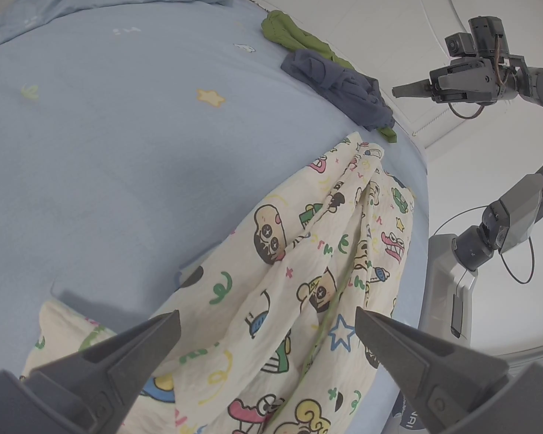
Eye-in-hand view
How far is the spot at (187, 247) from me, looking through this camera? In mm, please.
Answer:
130 mm.
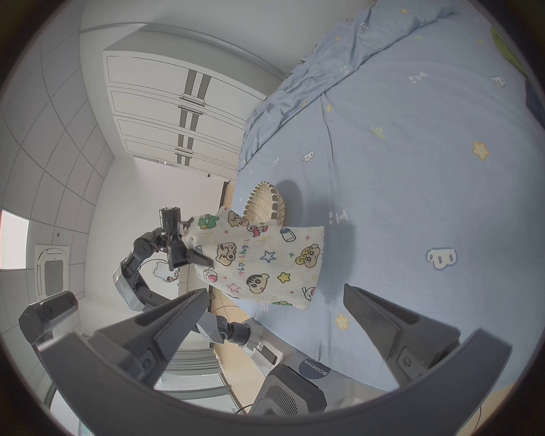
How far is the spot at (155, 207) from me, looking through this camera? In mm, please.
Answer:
2690 mm.
